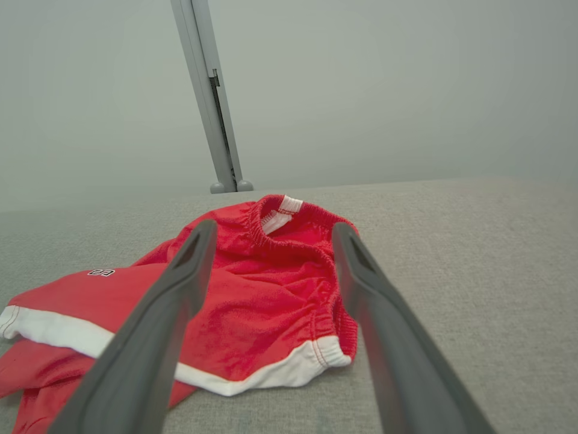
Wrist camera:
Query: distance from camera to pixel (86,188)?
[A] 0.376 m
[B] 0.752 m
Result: B
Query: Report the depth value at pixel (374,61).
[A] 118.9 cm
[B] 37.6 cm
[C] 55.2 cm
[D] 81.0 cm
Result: C
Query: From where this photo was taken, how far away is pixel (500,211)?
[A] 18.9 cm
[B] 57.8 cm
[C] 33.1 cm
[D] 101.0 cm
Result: C
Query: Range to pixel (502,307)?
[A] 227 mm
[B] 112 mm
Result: A
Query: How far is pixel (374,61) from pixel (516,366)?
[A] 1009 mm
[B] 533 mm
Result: B
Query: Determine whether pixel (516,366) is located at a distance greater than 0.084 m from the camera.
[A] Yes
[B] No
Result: A
